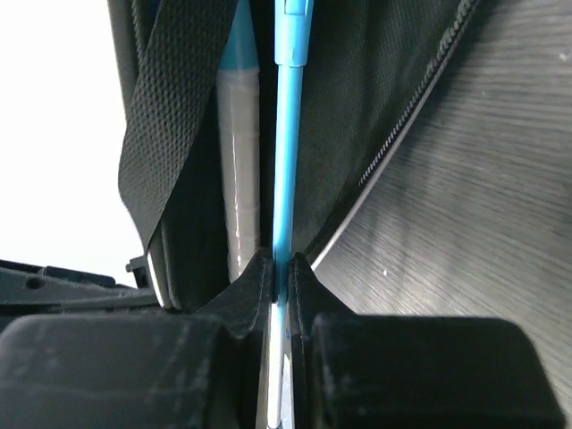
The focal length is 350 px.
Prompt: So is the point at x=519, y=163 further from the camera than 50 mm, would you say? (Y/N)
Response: Y.

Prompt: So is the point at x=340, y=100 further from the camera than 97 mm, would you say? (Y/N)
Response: Y.

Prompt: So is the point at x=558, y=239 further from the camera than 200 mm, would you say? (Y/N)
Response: N.

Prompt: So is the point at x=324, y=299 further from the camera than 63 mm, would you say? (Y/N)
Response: Y.

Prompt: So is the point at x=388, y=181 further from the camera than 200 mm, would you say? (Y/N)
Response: N.

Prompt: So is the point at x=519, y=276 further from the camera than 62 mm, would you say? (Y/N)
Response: Y.

